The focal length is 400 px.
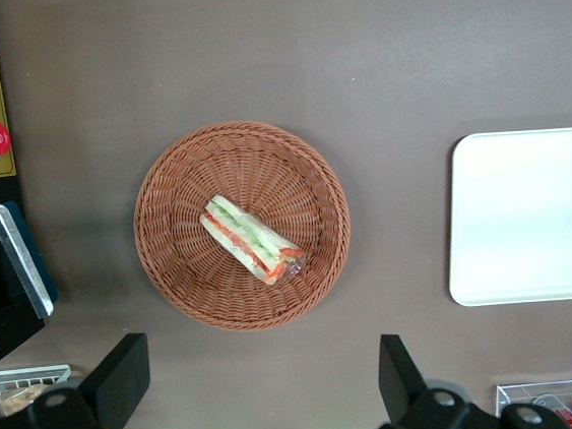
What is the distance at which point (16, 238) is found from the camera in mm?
484

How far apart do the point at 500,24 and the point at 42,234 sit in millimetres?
723

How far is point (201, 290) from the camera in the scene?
588 millimetres

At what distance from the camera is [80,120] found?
56.1 centimetres

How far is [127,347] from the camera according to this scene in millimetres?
135

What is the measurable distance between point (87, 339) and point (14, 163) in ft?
0.947

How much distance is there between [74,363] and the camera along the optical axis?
645 millimetres

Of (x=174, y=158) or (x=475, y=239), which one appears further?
(x=475, y=239)

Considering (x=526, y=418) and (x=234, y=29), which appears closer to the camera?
(x=526, y=418)

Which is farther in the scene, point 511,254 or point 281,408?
point 281,408

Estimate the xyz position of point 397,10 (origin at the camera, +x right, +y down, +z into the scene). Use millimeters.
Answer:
(151, -275, 525)

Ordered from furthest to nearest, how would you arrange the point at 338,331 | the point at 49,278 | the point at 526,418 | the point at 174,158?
the point at 338,331 → the point at 49,278 → the point at 174,158 → the point at 526,418

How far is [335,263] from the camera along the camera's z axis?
21.53 inches

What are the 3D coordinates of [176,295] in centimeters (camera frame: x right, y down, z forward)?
(-15.6, 11.5, 56.3)

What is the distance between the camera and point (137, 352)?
0.460 ft

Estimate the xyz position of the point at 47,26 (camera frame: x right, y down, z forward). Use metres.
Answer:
(-0.321, -0.252, 0.536)

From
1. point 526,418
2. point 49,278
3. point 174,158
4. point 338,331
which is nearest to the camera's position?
point 526,418

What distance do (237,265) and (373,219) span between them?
0.705 feet

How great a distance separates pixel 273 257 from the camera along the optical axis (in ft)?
1.552

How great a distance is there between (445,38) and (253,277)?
0.433 meters

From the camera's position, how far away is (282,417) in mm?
664

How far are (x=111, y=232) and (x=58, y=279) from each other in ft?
0.380
